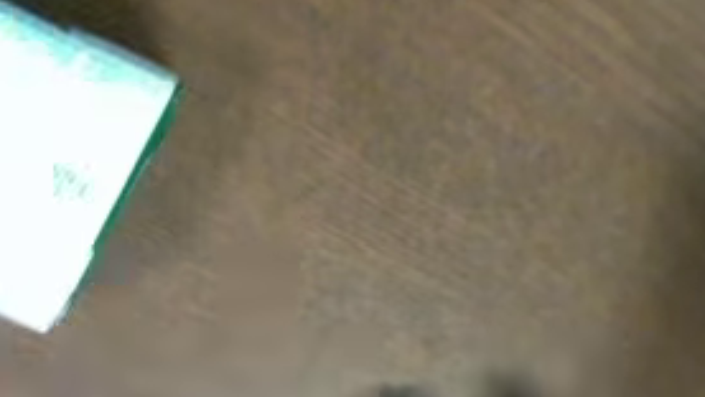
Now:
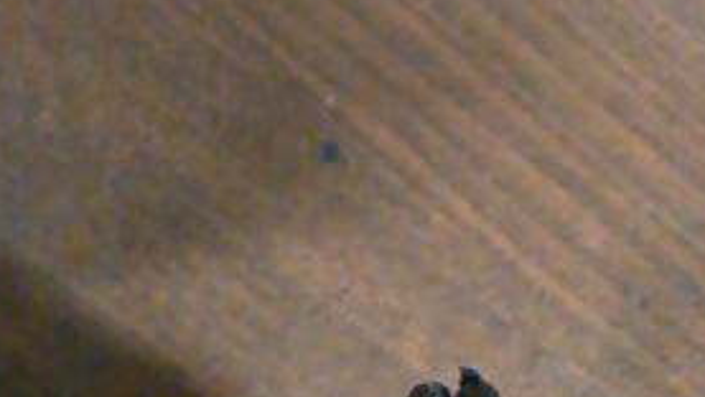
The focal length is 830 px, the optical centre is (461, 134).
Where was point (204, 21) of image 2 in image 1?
out of view
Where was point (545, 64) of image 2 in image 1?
out of view
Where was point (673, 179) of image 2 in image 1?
out of view
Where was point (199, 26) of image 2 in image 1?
out of view
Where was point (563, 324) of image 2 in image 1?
out of view
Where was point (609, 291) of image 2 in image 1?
out of view
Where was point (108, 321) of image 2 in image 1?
out of view
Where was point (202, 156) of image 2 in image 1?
out of view
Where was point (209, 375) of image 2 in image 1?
out of view
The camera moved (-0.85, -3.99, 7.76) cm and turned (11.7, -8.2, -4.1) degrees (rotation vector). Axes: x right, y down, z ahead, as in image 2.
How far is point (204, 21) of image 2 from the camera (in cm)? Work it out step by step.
In image 1: out of view, so can't triangulate
Depth ≈ 14.6 cm
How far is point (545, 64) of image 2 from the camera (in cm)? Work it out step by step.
In image 1: out of view, so can't triangulate
Depth ≈ 16.1 cm
